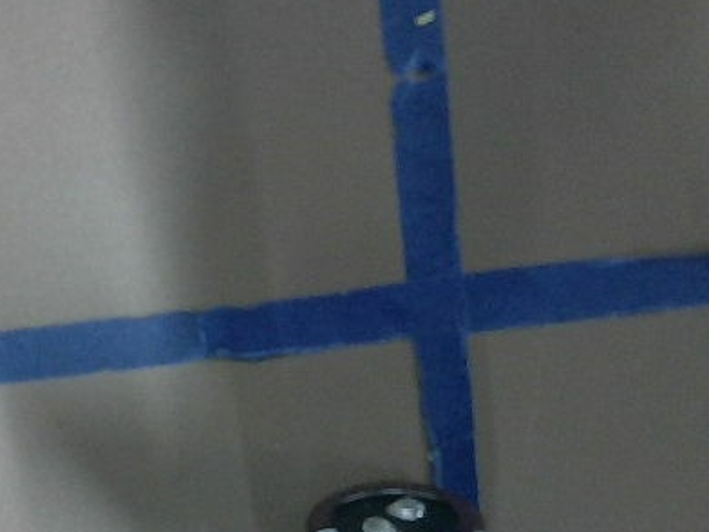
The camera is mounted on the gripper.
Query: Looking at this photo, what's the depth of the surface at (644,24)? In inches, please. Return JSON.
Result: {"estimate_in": 5.6}
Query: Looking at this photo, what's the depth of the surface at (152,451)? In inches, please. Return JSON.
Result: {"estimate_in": 6.0}
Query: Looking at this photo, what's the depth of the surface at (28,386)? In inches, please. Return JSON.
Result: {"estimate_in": 5.9}
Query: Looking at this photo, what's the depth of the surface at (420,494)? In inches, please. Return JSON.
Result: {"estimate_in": 6.0}
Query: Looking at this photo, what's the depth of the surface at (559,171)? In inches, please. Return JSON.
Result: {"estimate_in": 5.8}
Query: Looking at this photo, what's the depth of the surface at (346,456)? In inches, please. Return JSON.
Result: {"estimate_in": 6.1}
